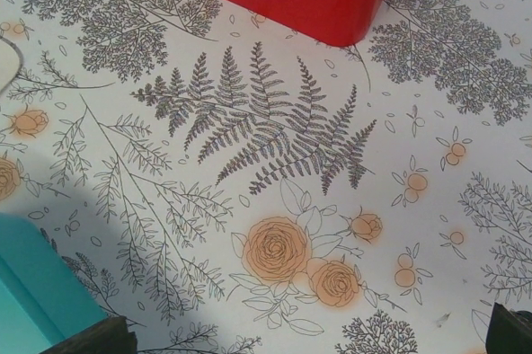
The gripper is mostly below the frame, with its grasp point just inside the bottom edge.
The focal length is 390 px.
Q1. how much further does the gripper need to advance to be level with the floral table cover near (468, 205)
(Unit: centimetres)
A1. 15.4 cm

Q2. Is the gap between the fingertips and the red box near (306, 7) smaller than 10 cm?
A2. no

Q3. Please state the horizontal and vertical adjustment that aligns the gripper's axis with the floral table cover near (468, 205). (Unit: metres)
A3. right 0.095 m, down 0.038 m

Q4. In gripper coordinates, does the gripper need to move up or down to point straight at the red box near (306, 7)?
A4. up

